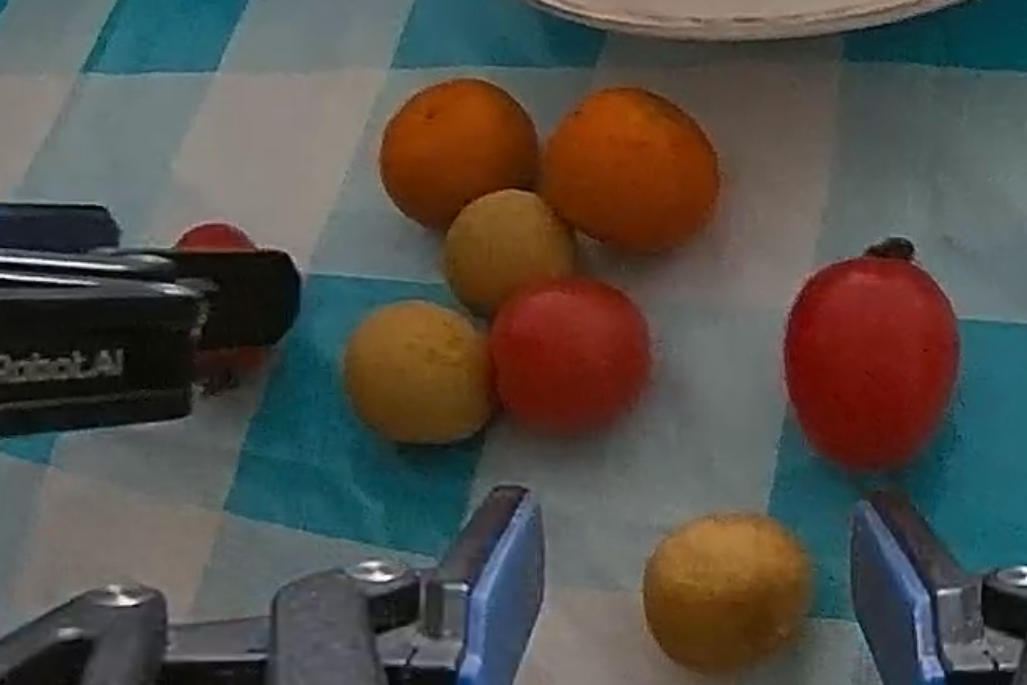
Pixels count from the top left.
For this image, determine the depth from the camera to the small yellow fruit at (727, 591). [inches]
Maybe 6.8 inches.
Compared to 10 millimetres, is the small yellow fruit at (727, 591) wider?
Yes.
